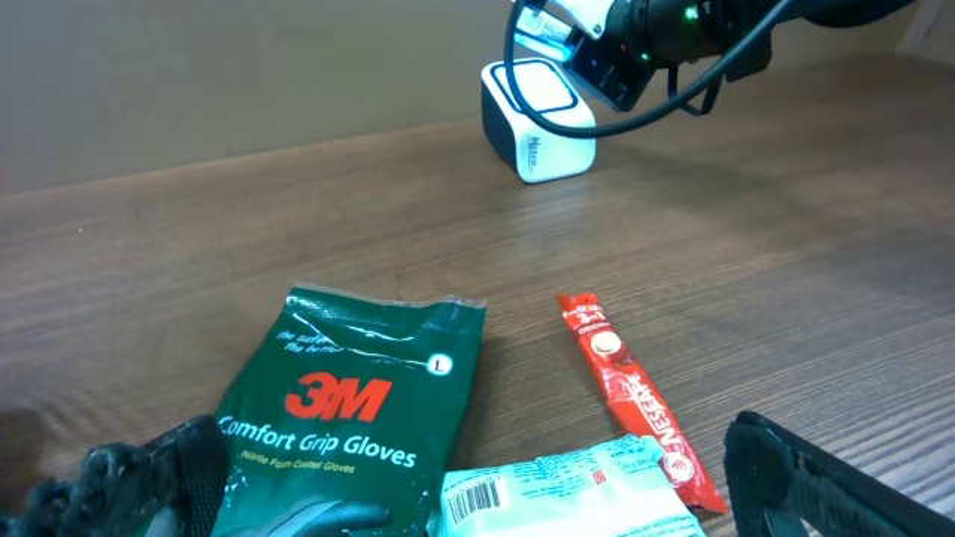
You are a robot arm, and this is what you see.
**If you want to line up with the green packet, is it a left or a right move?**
Left

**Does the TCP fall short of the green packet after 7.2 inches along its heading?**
Nope

